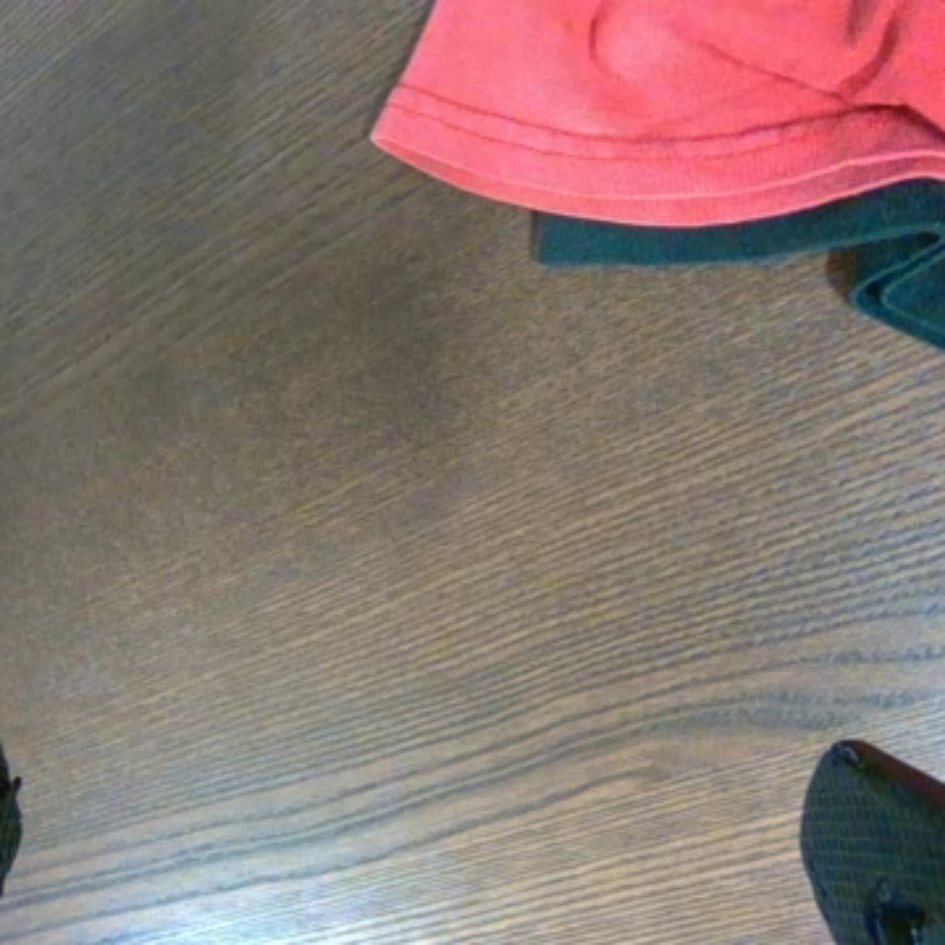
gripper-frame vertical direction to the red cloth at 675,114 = up
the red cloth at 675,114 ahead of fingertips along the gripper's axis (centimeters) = 15.4
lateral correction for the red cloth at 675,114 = right
